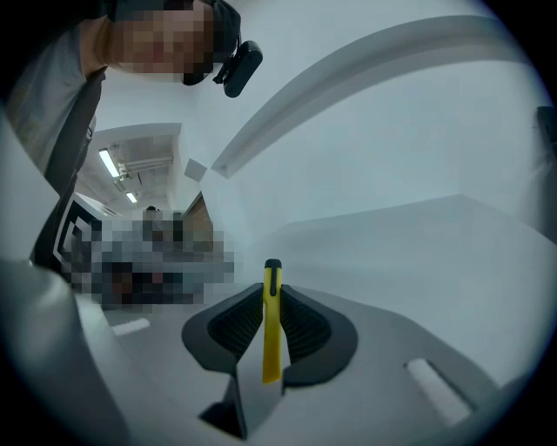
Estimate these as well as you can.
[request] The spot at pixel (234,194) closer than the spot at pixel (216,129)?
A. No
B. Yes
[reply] A
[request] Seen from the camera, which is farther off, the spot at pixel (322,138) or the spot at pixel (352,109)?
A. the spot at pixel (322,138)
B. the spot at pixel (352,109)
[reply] A
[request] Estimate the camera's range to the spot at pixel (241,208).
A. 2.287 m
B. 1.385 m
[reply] B
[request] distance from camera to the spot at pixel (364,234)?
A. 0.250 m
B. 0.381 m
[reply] B
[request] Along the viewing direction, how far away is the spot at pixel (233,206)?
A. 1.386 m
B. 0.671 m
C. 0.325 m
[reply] A
